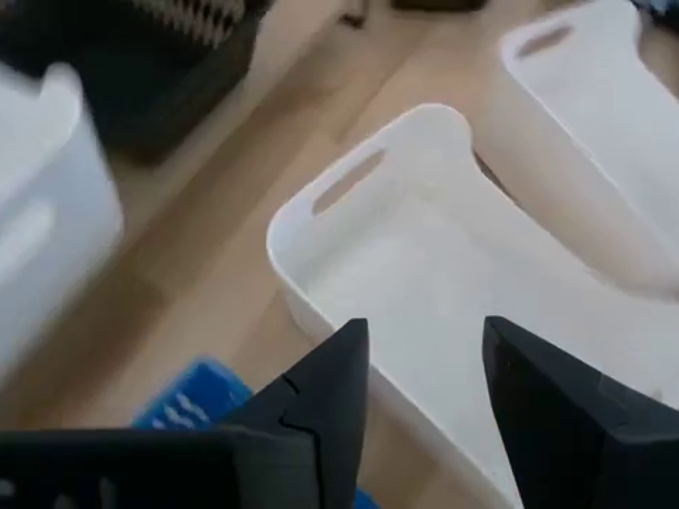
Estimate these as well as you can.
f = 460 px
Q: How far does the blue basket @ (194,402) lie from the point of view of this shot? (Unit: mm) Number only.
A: 215
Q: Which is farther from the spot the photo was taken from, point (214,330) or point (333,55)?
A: point (333,55)
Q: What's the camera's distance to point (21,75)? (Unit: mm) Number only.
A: 283
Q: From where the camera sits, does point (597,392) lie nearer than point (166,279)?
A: Yes
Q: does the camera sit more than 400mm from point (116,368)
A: No
